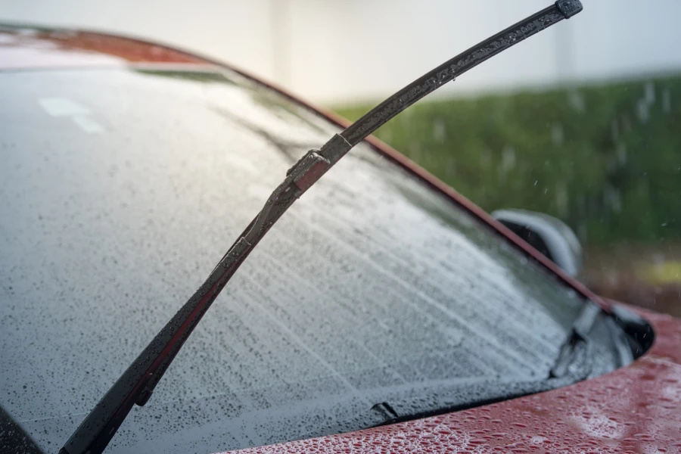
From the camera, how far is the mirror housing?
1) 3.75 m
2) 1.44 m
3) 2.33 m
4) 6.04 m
3
